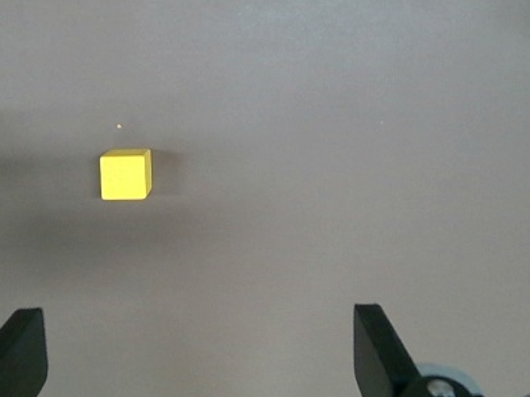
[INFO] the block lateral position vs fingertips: Left by 10.1cm.
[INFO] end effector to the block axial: 40.1cm.
